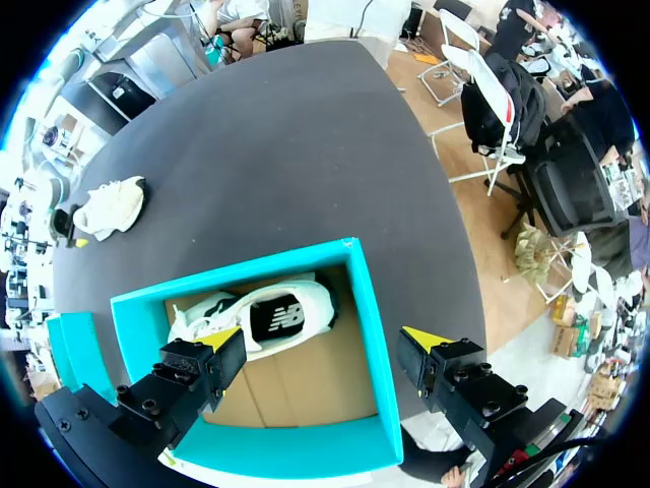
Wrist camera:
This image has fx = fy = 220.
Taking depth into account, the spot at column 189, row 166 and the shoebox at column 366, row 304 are 44.3 cm apart.
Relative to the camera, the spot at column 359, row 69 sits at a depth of 40.2 cm.
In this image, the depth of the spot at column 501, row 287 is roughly 101.4 cm.
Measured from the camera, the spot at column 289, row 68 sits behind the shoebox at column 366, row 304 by 20.8 cm.
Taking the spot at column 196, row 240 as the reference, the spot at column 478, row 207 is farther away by 73.7 cm.
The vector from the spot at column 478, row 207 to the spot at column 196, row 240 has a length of 145.3 cm.
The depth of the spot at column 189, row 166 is 37.7 cm.
